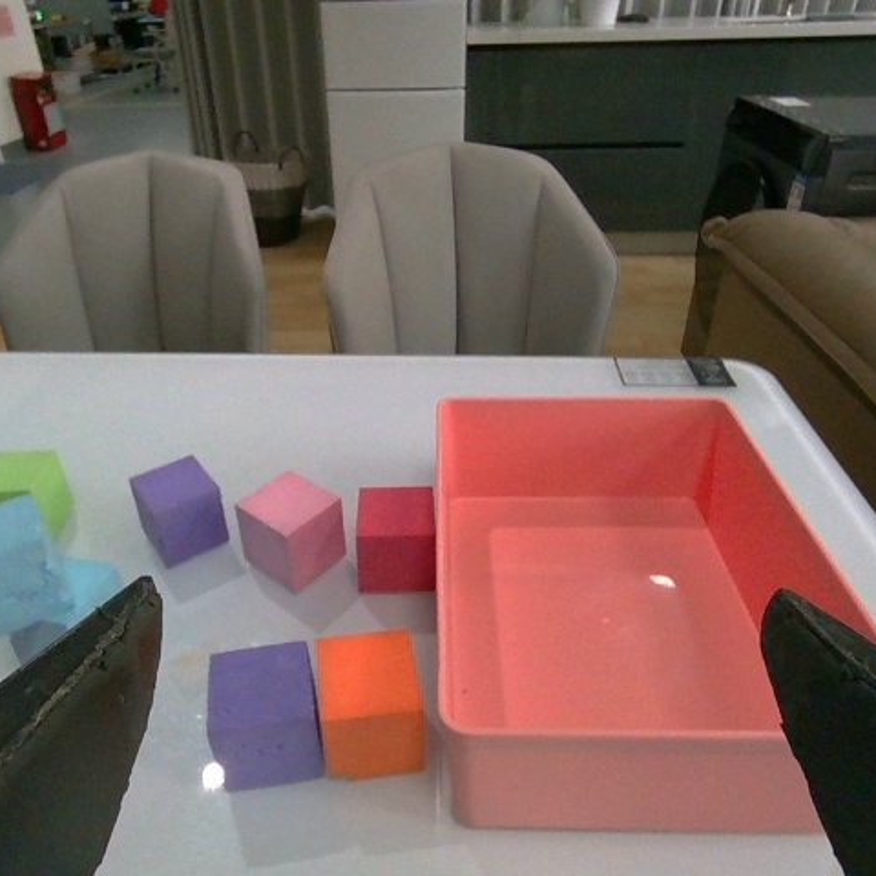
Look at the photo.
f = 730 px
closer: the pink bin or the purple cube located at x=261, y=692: the purple cube
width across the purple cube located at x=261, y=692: 6.2 centimetres
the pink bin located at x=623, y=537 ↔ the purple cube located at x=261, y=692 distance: 34.6 centimetres
